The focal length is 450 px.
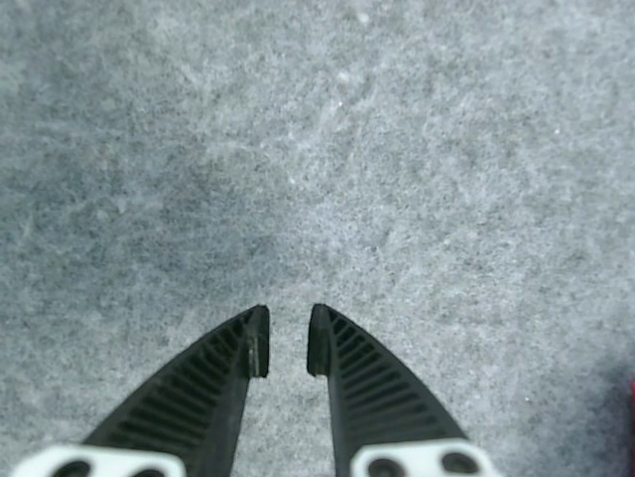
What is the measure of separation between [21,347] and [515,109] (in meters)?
0.174

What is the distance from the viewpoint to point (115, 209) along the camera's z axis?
0.468 feet

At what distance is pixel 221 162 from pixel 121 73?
0.133 feet

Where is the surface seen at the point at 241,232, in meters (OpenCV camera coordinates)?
(-0.022, -0.001, 0.143)

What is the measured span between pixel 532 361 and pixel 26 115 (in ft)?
0.586

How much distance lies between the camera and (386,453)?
0.248 feet

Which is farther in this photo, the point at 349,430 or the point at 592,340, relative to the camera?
the point at 592,340

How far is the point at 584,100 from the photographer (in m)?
0.136

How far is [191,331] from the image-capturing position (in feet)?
0.482

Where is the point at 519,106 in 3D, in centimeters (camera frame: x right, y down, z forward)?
(6.3, -3.8, 13.7)

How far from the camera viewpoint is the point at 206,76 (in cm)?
13.8

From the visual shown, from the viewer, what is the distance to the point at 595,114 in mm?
136

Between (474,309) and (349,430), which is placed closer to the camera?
(349,430)

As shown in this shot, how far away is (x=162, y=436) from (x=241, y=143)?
0.088 meters

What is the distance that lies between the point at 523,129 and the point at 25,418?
0.187 meters

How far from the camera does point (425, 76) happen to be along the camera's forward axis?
13.7 centimetres

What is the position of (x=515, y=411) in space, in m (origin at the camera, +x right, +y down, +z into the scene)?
(0.068, 0.059, 0.150)

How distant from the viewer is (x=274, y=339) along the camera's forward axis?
146 millimetres

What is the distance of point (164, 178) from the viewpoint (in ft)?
0.464

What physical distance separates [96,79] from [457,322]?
0.445 feet

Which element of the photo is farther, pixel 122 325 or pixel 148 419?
pixel 122 325
